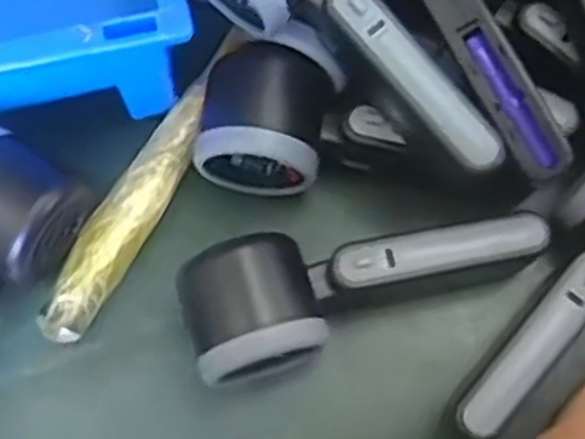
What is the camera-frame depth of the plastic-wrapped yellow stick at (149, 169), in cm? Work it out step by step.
Opposite edges: (243, 33), (48, 338)
Actual span parallel to the image plane ≈ 17.8 cm
Apparent span = √((243 − 48)² + (338 − 33)²) = 362 px
Focal length ≈ 850 px
Distance from the camera = focal length × actual span ÷ apparent span = 850 × 17.8 ÷ 362 = 41.8 cm
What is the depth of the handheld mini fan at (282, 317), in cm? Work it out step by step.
Opposite edges: (186, 327), (549, 225)
Actual span parallel to the image plane ≈ 17.2 cm
Apparent span = √((549 − 186)² + (327 − 225)²) = 377 px
Distance from the camera = focal length × actual span ÷ apparent span = 850 × 17.2 ÷ 377 = 38.8 cm
